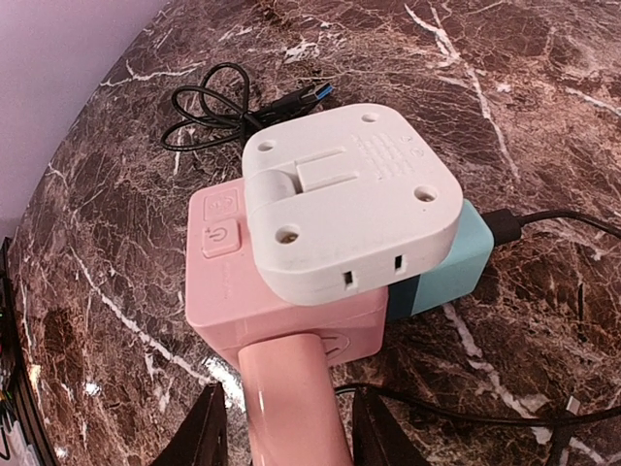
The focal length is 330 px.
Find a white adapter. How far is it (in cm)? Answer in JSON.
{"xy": [354, 203], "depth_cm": 8.1}
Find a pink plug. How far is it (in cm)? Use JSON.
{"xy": [283, 345], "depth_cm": 8.9}
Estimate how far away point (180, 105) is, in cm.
29.0
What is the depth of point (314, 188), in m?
0.089
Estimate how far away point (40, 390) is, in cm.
26.7
